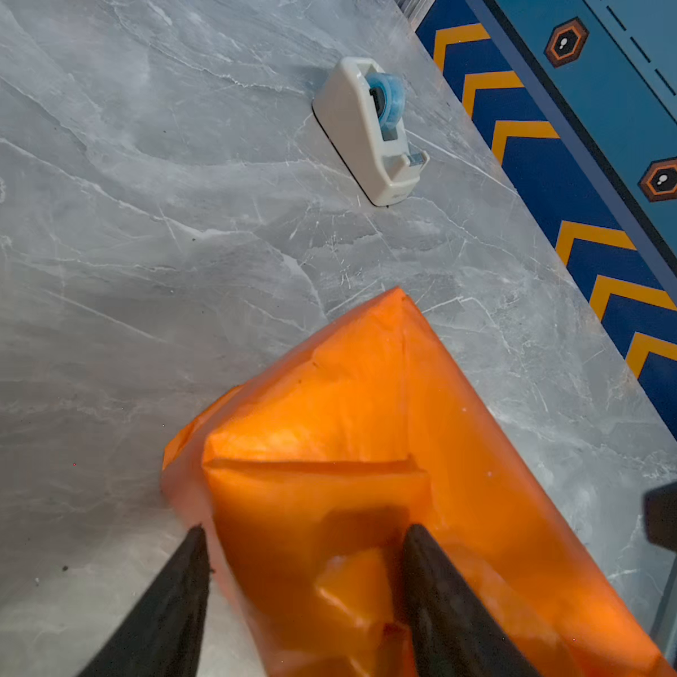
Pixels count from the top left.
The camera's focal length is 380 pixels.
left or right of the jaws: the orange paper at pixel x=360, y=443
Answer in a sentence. Horizontally, the orange paper is offset from the gripper to the right.
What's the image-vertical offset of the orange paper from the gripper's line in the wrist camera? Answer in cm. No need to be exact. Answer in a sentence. According to the wrist camera, the orange paper sits relative to the claw's center line at 2 cm up.
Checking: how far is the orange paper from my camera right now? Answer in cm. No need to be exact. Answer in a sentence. The orange paper has a depth from the camera of 10 cm.
